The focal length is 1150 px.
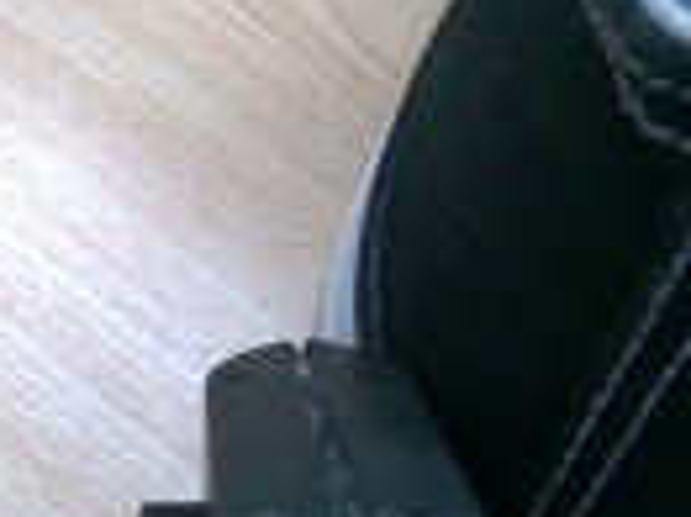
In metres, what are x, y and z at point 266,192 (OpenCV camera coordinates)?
(-0.011, -0.009, 0.156)

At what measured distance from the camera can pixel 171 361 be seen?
5.55 inches

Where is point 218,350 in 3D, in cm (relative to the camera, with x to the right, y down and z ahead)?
(-1.6, 1.2, 14.2)

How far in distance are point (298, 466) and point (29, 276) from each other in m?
0.072

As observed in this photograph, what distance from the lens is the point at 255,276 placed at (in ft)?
0.488

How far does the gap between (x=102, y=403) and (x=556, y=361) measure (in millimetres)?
69

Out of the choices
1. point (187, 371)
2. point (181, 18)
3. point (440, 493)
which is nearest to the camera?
point (440, 493)

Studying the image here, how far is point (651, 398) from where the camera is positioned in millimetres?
95

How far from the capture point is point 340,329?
0.122m

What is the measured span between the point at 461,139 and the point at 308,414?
0.98 inches

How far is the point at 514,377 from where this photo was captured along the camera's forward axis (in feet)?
0.280

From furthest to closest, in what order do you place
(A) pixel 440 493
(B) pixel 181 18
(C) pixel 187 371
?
1. (B) pixel 181 18
2. (C) pixel 187 371
3. (A) pixel 440 493

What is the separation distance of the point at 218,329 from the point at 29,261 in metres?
0.027

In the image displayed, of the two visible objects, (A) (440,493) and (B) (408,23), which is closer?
(A) (440,493)

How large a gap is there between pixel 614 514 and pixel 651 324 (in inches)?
0.65

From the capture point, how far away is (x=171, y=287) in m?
0.147

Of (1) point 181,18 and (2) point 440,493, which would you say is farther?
(1) point 181,18

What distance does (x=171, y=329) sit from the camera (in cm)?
14.3

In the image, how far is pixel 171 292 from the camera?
5.75 inches

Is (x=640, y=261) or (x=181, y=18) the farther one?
(x=181, y=18)

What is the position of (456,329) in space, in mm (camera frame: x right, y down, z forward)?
(8, 6, 92)

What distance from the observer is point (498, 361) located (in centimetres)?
8.7

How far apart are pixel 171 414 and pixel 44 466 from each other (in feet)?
0.054
